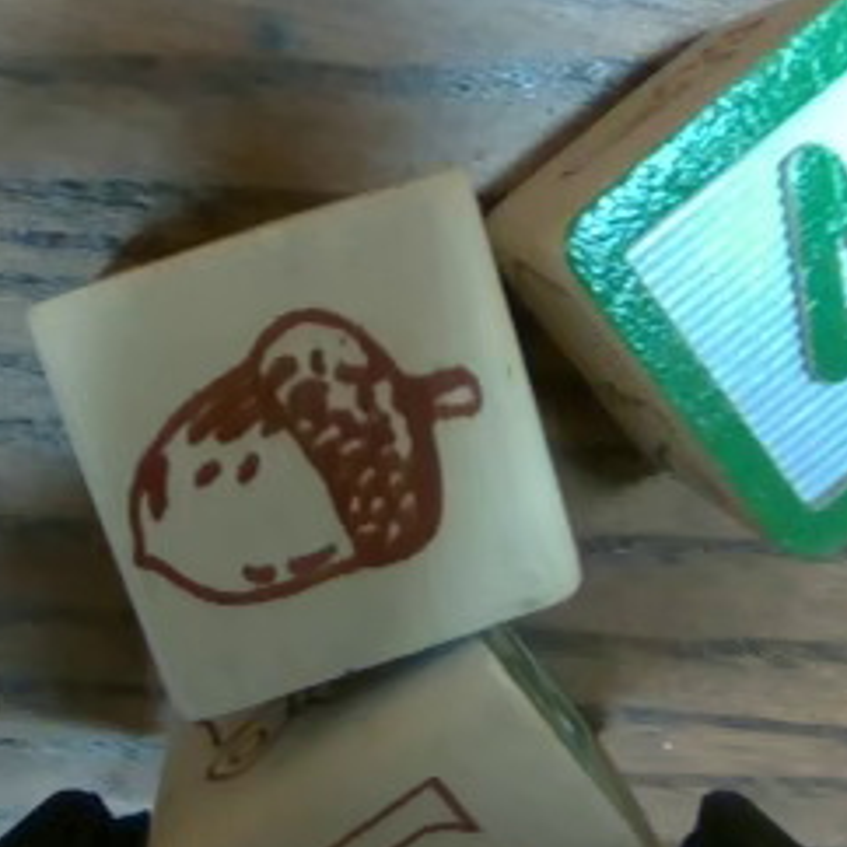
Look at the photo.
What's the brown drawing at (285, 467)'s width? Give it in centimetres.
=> roughly 1.9 centimetres
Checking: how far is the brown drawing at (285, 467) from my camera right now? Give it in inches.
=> Close to 2.9 inches.
